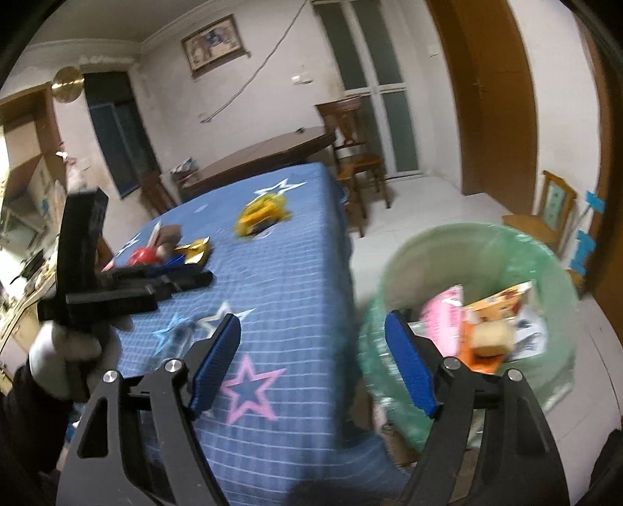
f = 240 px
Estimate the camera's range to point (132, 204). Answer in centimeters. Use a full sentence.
Looking through the camera, point (132, 204) is about 153.9 cm away.
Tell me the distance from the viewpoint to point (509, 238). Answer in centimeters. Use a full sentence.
In camera coordinates, point (509, 238) has a depth of 23.2 cm.
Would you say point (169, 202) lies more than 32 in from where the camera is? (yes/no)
Yes
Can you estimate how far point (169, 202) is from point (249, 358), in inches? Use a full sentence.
The straight-line distance between point (249, 358) and point (169, 202) is 87.3 in.
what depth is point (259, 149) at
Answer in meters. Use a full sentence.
Seen from the camera, point (259, 149) lies at a depth of 1.477 m.
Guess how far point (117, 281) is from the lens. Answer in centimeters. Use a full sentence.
The range from the camera to point (117, 281) is 14.9 cm.
